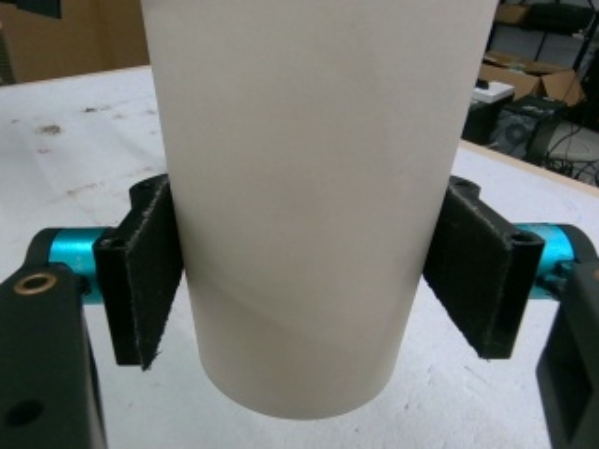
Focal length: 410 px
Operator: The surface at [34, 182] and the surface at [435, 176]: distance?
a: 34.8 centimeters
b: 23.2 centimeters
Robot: a
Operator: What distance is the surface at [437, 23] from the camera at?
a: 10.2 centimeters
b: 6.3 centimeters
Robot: b
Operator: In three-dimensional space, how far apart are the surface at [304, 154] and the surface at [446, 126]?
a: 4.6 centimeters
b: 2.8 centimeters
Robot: b
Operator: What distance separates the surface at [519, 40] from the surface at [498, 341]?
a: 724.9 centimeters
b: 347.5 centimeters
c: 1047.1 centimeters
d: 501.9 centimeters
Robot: b
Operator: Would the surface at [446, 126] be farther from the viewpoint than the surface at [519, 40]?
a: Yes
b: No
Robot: b
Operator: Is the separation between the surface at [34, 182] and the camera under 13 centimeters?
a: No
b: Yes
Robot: a
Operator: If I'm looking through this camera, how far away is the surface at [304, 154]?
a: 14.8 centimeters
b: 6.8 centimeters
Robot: b
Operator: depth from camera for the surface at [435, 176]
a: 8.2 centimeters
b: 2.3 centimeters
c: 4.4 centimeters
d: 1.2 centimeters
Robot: a
